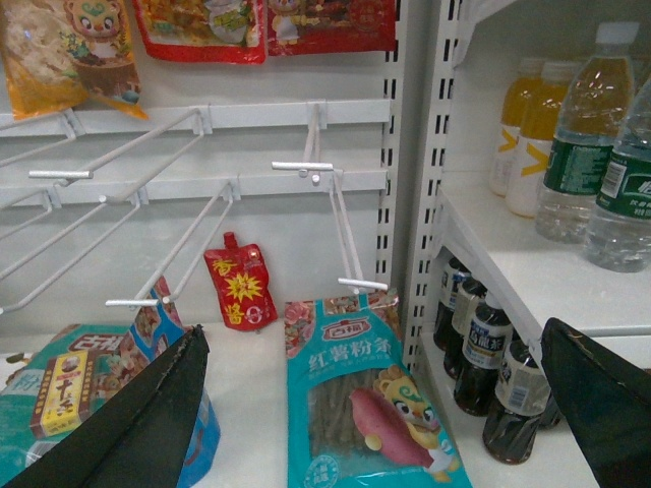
How far off is the snack bags @ x=361, y=398 from whoever took this picture? Answer: 51.6 cm
How far does the camera sit from the spot at pixel x=401, y=179? Answer: 65.3 cm
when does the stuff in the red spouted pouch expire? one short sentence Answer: The photo doesn't show an expiry date for the red pouch, so I can't tell.
What's the distance to the spot at pixel x=459, y=115 from the camera position? Answer: 58.6 cm
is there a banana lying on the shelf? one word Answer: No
What's the depth to the spot at pixel x=570, y=323? Answer: 34.6 cm
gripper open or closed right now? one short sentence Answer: The gripper is open, with its two dark fingers wide apart.
